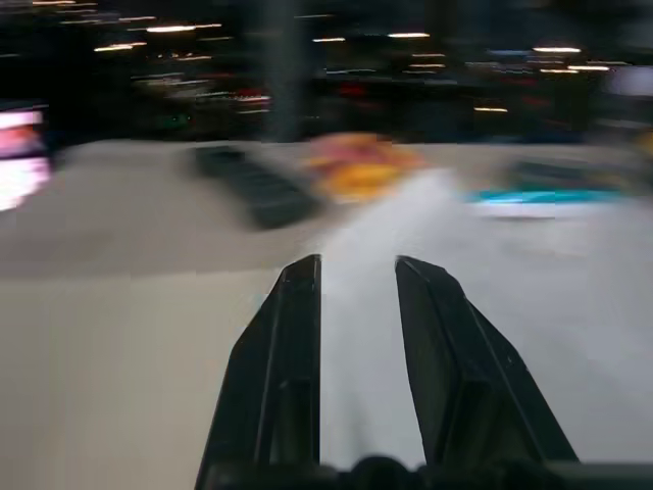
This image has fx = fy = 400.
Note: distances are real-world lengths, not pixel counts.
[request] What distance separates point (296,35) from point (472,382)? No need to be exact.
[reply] Roughly 88 centimetres.
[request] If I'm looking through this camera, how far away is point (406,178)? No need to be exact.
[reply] 45 centimetres from the camera.
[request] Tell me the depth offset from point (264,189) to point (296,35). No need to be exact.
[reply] Point (296,35) is farther by 41 centimetres.
